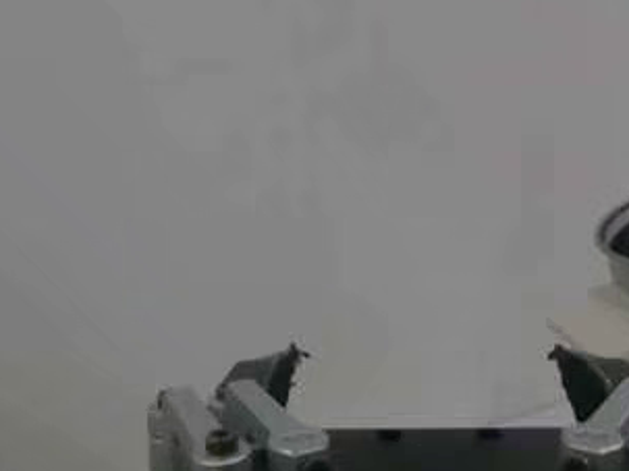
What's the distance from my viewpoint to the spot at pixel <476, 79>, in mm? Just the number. 612
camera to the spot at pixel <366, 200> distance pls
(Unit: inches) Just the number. 25.1
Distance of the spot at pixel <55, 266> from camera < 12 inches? No.
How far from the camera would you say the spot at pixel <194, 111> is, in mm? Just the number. 627
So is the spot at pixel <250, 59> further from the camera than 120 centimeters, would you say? No.
